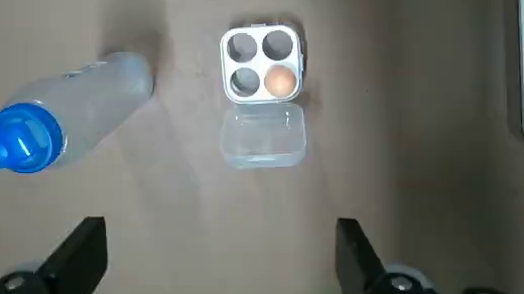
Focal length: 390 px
Q: to reach the egg carton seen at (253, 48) the gripper should move how much each direction in its frame
Roughly is fine. Reply in plain English.
A: In the tool frame, the egg carton is offset from the fingertips by 1cm to the right, 7cm up and 39cm forward.
Q: Is the brown egg leftward or rightward of the gripper? Reply in plain English.
A: From the hand's current position, the brown egg is to the right.
Q: how far ahead of the gripper tips is the brown egg along its axis
Roughly is fine. Reply in plain English.
A: The gripper's remaining advance to be level with the brown egg is 36cm.
